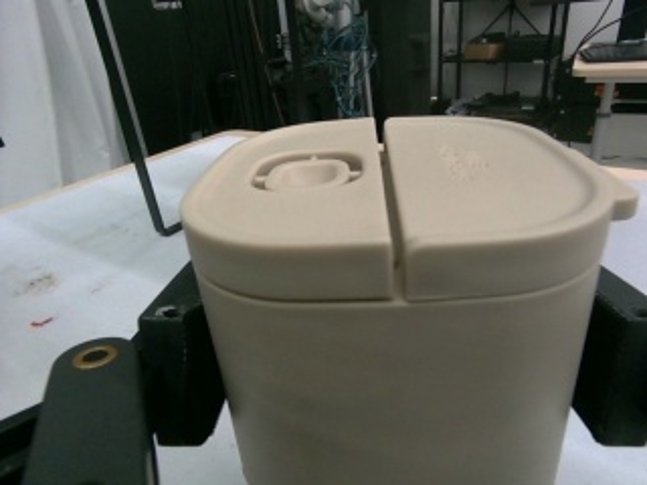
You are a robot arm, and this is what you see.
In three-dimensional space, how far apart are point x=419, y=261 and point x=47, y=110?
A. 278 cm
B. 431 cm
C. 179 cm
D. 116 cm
C
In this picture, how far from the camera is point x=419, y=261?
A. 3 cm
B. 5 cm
B
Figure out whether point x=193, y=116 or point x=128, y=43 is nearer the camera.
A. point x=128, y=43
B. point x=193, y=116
A
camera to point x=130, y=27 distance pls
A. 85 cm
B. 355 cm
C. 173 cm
C
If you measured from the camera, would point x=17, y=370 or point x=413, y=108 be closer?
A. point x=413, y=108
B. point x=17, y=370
B
